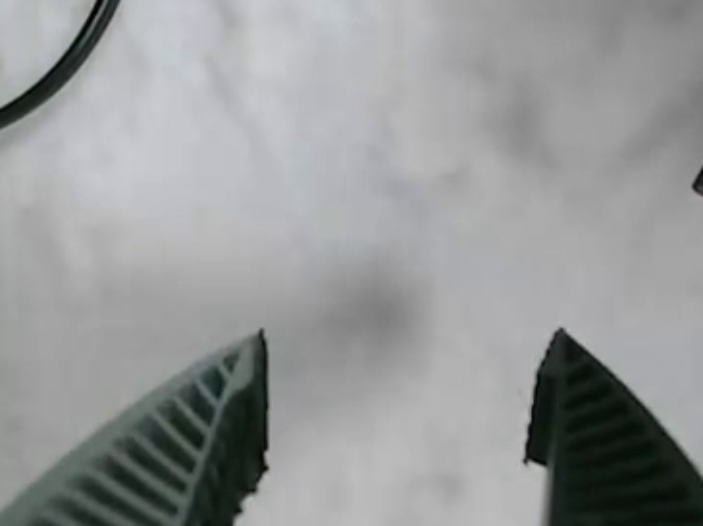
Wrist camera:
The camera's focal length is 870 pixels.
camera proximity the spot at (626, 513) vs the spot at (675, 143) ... The spot at (626, 513)
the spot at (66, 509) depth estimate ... 10 centimeters
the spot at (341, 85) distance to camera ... 14 centimeters
